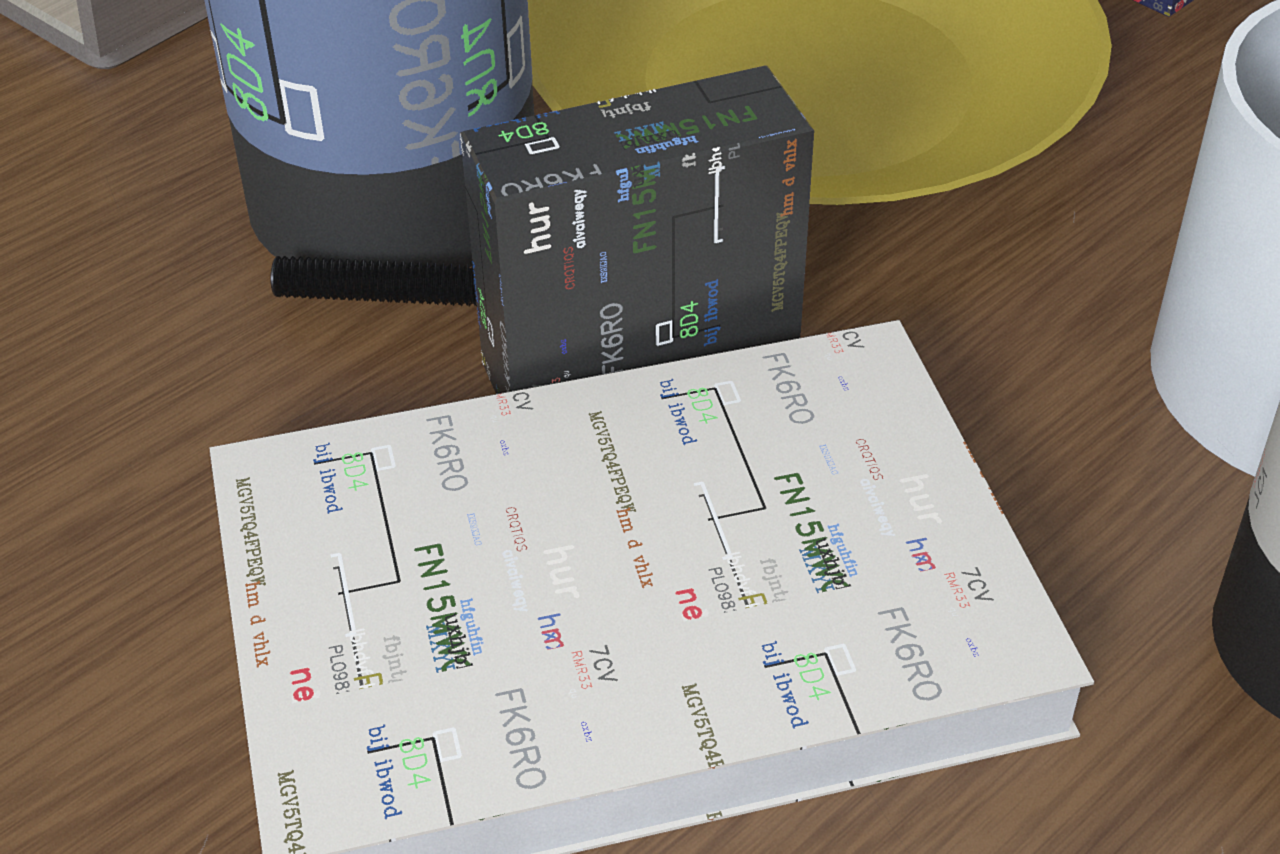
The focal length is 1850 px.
[INFO] straight-line distance the book at (628, 605) to the box at (639, 229): 95 mm
[INFO] straight-line distance point (961, 608) to point (489, 308): 143 mm
[INFO] straight-line distance point (783, 568) to point (453, 644): 78 mm
[INFO] straight-line distance point (338, 352) to point (811, 117): 171 mm
[INFO] the box at (639, 229)/point (811, 117) closer to camera: the box at (639, 229)
